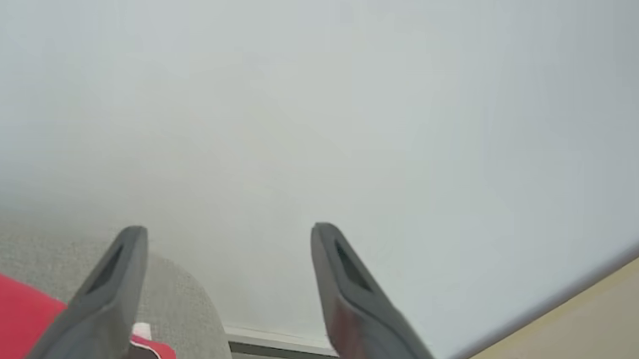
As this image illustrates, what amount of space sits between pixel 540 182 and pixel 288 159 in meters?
0.344

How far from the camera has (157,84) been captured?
1.181 feet

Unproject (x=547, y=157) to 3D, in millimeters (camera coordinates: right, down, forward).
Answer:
(274, -24, 565)

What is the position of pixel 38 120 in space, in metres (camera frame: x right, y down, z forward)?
(-0.250, -0.056, 0.340)

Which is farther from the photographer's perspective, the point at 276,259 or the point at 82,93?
the point at 276,259

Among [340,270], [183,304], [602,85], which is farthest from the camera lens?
[602,85]

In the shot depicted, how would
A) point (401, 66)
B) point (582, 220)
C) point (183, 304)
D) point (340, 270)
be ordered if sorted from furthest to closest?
point (582, 220) → point (401, 66) → point (183, 304) → point (340, 270)

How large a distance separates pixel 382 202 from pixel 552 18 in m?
0.242

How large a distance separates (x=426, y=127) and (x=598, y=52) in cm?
18.6

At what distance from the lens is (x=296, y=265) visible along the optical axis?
0.553 meters

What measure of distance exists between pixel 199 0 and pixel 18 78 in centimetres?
16.5

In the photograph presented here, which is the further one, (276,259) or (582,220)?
(582,220)

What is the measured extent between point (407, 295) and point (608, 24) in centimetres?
40.8

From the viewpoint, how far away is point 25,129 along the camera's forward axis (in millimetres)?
341

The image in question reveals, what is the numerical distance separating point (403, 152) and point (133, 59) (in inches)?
11.79

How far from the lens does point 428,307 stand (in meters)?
0.700

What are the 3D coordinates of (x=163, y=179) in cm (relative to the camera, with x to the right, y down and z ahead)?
(-16.3, -0.2, 41.6)

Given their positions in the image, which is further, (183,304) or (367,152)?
(367,152)

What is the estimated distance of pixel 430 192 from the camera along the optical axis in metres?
0.542

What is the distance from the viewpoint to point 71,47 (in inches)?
12.58

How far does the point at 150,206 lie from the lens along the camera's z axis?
42.8 centimetres

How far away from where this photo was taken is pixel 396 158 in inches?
19.47

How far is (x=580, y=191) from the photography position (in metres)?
0.626
